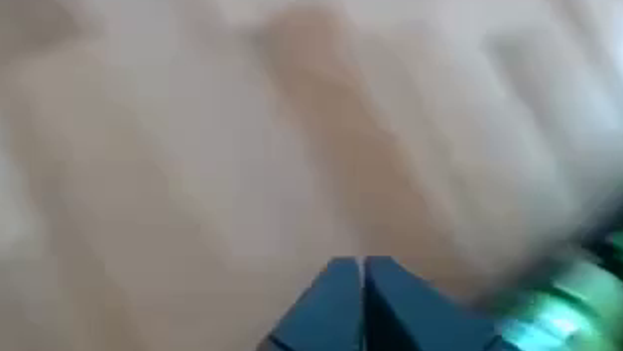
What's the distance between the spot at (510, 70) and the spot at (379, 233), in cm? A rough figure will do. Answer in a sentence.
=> My estimate is 9 centimeters.
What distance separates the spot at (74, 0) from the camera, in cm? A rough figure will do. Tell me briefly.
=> Depth: 21 centimeters.
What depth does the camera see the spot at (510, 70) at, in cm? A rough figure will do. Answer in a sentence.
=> The spot at (510, 70) sits about 27 centimeters away.
